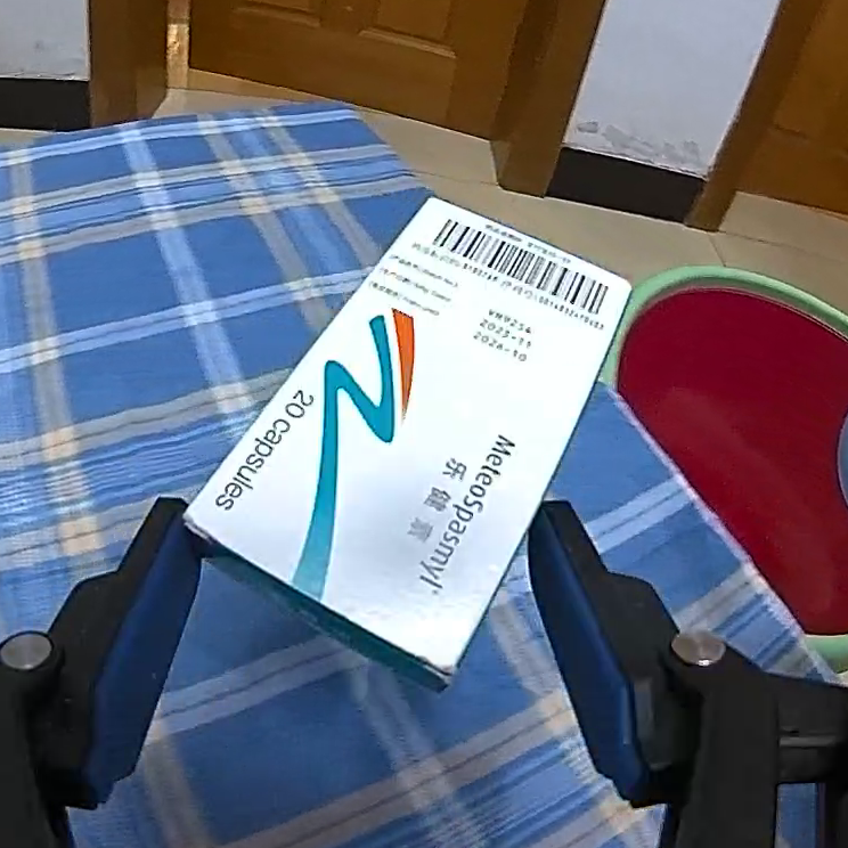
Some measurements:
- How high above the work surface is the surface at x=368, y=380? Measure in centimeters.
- Approx. 11.0 cm.
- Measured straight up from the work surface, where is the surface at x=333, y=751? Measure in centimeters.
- Approx. 0.0 cm.
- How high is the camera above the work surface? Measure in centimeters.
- Approx. 20.0 cm.
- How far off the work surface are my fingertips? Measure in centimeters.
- Approx. 8.5 cm.
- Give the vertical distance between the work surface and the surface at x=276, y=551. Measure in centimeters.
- Approx. 10.3 cm.
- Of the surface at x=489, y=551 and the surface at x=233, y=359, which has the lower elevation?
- The surface at x=233, y=359.
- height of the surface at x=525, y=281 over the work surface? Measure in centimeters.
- Approx. 11.8 cm.
